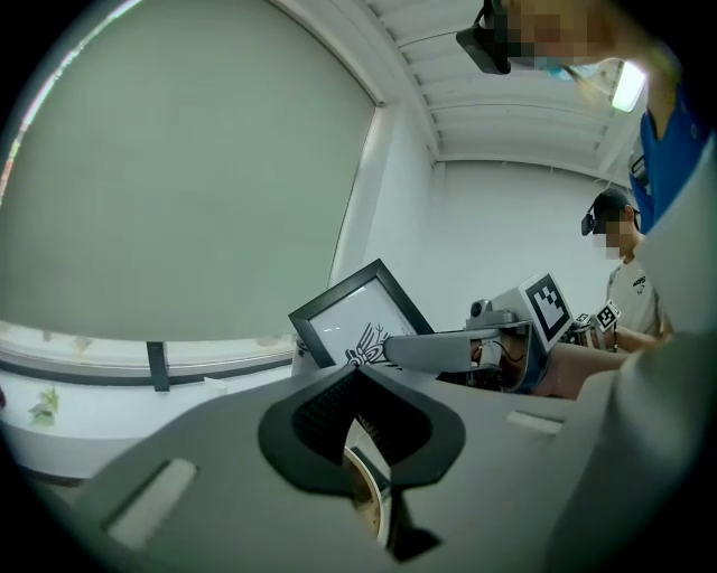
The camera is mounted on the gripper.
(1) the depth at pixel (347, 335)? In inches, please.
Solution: Roughly 6.2 in.
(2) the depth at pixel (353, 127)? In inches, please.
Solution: Roughly 39.8 in.
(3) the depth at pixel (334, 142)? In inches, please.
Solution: Roughly 36.7 in.
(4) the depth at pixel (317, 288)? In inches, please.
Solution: Roughly 43.5 in.
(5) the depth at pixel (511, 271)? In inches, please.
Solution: Roughly 55.3 in.
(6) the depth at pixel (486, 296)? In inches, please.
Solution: Roughly 59.4 in.
